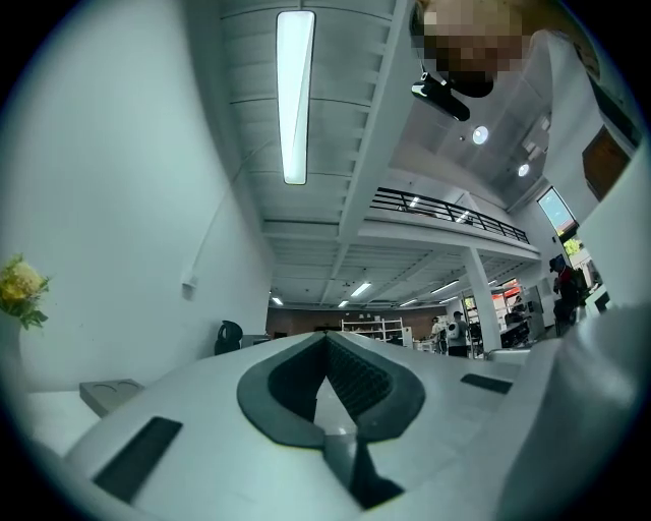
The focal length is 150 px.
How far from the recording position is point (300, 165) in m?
1.059

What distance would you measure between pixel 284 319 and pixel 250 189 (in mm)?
4993

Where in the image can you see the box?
(112, 391)

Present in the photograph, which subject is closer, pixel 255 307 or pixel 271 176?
pixel 271 176

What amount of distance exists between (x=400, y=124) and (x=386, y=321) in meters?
6.146

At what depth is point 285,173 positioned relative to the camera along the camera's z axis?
1.114 metres

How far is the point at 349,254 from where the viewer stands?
10.440ft

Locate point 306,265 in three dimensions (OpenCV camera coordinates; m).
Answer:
(-0.412, 0.149, 3.570)

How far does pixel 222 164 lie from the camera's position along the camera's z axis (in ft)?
3.126

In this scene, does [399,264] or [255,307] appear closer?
[255,307]

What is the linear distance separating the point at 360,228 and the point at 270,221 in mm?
1365

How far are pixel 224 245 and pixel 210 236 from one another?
0.216m

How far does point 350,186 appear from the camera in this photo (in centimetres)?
163.2

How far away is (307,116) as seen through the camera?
74.9 centimetres

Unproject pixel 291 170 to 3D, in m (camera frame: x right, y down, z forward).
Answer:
(-0.257, -0.692, 1.094)

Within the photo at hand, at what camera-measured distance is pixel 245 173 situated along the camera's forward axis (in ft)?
4.531

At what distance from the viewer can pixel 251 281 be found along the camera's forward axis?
185.9 cm

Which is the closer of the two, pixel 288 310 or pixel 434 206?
pixel 434 206
